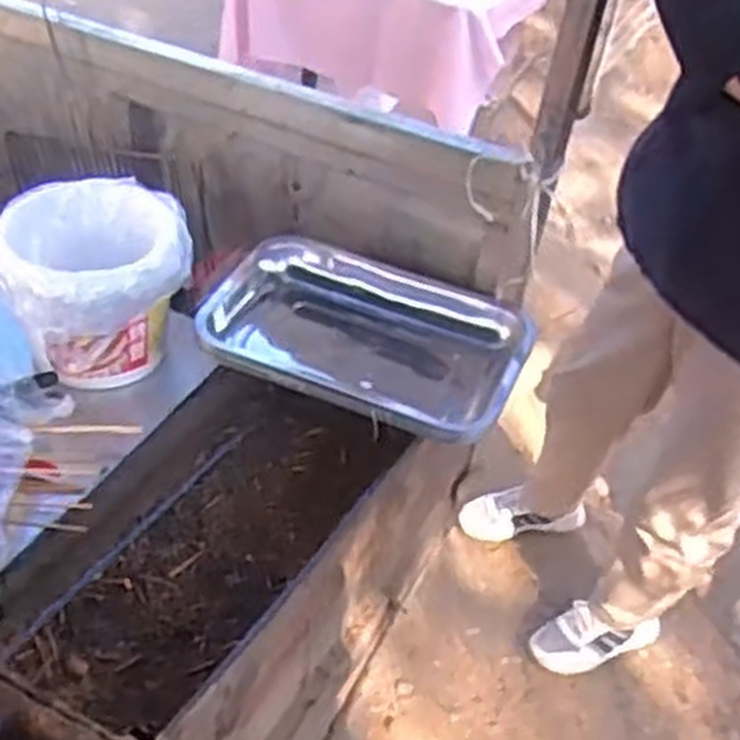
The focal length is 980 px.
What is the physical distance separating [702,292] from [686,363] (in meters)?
0.15

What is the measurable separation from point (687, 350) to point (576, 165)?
1674 mm

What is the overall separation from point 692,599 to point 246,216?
1115mm

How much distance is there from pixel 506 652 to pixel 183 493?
89.3 cm

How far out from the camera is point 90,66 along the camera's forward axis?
1.11 m

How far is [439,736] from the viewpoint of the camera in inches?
59.89

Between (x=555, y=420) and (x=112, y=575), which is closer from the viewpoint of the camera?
(x=112, y=575)

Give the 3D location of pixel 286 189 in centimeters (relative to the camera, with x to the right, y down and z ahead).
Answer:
(-9.5, -19.8, 111.5)

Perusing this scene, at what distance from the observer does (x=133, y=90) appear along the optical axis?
43.35 inches

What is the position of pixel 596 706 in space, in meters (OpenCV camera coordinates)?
(0.363, 0.543, 1.573)

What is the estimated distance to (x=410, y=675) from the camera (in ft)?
5.28

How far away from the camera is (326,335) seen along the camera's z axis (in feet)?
3.39

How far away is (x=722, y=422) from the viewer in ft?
3.96

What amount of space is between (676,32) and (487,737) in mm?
1027

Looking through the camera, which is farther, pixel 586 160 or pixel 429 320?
pixel 586 160

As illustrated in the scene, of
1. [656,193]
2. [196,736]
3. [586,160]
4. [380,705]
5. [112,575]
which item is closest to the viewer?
[196,736]

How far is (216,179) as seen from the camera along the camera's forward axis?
44.40 inches

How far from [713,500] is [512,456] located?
0.73m

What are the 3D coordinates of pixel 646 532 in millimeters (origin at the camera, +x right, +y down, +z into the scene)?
(383, 230, 1400)

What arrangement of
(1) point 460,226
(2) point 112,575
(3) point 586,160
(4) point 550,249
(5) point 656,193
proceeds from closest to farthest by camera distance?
(2) point 112,575
(1) point 460,226
(5) point 656,193
(4) point 550,249
(3) point 586,160

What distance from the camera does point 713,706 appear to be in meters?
1.61

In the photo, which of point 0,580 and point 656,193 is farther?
point 656,193

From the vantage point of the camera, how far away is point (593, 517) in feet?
6.17
